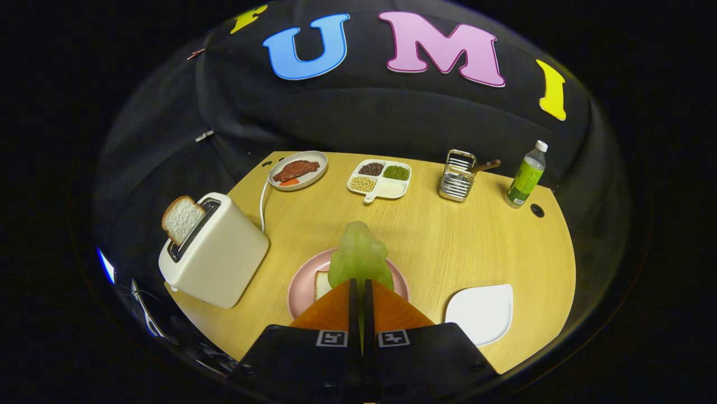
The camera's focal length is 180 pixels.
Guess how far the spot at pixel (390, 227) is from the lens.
39.4 cm
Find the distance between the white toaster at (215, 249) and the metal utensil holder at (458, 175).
52.7 cm
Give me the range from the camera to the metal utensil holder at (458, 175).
38.6 cm
